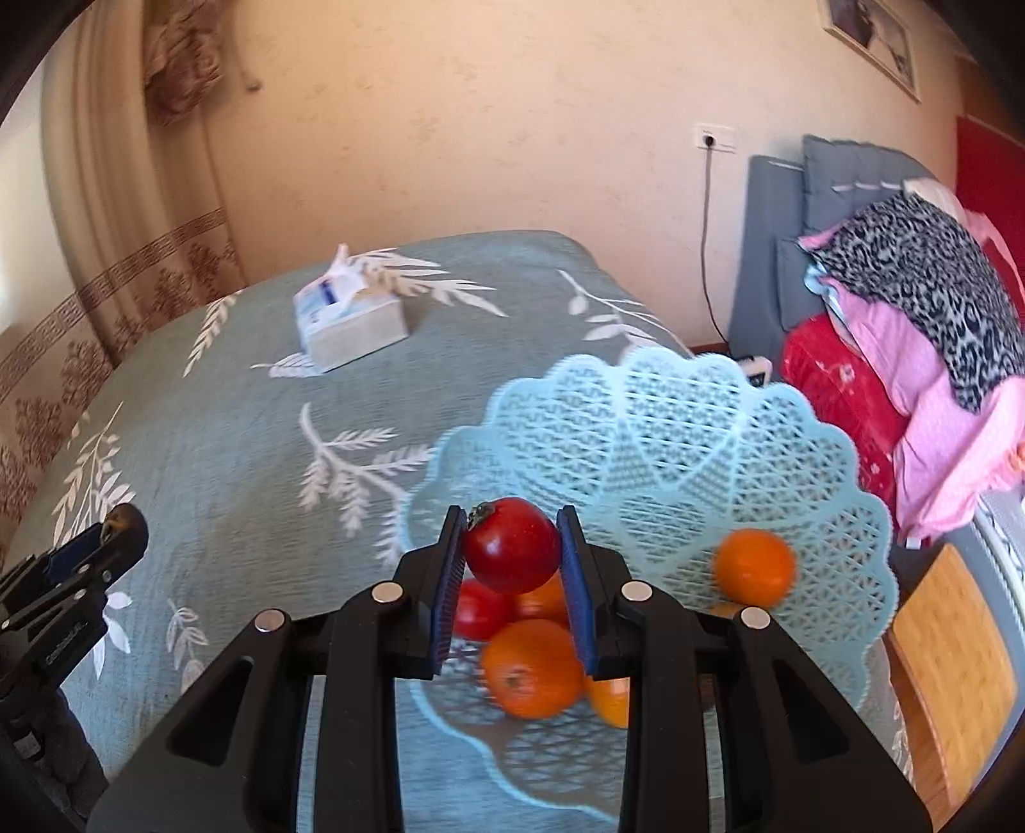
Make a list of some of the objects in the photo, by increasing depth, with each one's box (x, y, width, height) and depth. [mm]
- orange fruit: [584, 677, 46, 52]; 101 mm
- orange fruit: [480, 619, 104, 100]; 111 mm
- orange fruit: [713, 529, 84, 79]; 135 mm
- orange fruit: [514, 572, 54, 51]; 144 mm
- light blue plastic basket: [400, 347, 498, 360]; 211 mm
- white tissue box: [297, 293, 111, 78]; 330 mm
- white wall socket: [694, 124, 43, 29]; 923 mm

